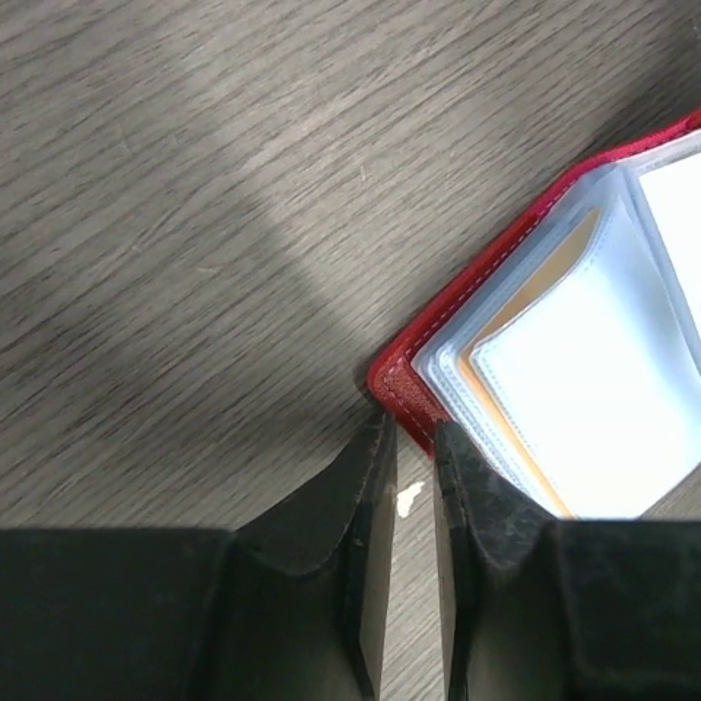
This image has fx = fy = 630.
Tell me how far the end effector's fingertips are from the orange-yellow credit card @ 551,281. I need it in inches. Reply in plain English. The gap is 2in.
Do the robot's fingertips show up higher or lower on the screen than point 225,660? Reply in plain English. The robot's fingertips are higher in the 2D image.
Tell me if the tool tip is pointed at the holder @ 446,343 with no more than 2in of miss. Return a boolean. true
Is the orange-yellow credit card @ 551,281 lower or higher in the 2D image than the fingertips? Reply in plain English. In the 2D image, the orange-yellow credit card @ 551,281 appears higher than the fingertips.
